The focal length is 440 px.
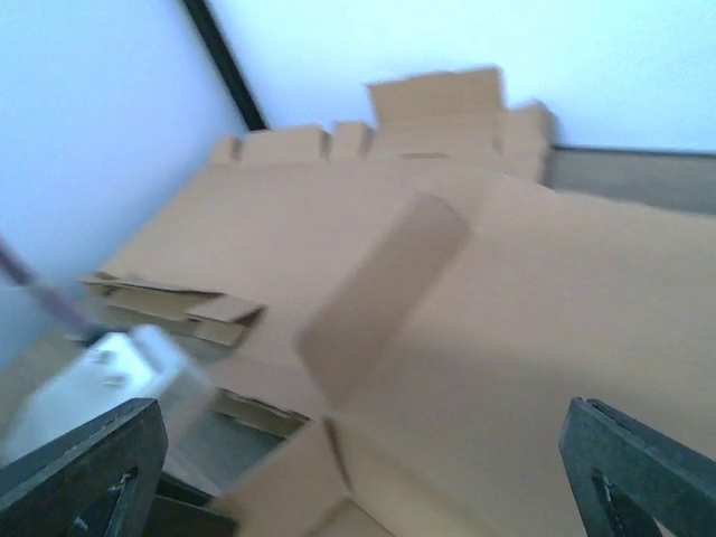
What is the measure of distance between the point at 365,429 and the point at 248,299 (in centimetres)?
25.3

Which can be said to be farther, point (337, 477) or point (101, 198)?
point (101, 198)

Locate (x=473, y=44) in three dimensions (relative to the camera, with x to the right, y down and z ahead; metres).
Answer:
(0.134, -0.255, 0.493)

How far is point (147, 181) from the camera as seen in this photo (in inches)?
27.37

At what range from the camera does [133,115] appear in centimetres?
65.6

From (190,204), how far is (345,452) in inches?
19.84

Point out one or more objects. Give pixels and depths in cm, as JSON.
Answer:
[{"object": "lid", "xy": [537, 324], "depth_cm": 27.6}]

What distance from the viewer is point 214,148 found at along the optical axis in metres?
0.736

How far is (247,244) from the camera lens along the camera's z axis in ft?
1.787

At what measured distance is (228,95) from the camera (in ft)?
2.547

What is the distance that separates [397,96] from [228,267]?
315 mm

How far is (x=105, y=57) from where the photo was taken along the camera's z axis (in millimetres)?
607

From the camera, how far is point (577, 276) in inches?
11.49

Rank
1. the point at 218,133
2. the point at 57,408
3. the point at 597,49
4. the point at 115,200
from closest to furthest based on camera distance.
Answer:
the point at 57,408 → the point at 597,49 → the point at 115,200 → the point at 218,133

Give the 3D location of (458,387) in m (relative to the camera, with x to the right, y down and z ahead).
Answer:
(0.061, 0.072, 0.262)

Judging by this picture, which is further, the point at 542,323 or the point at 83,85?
the point at 83,85

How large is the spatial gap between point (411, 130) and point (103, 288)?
1.507 ft

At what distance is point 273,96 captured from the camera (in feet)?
2.445
